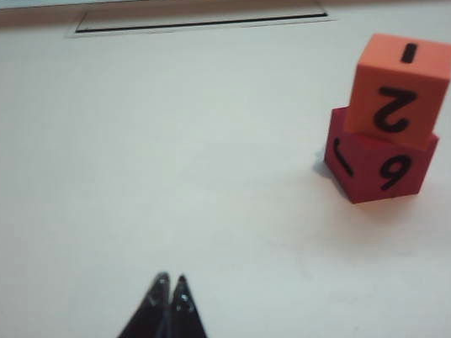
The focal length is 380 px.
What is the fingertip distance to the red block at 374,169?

The red block at 374,169 is 7.9in away.

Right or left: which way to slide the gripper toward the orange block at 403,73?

I'm going with right.

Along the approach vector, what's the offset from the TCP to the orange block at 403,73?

Around 5.8in to go.

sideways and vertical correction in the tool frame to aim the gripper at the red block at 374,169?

It's 4.6in right and 2.5in down in the gripper's frame.

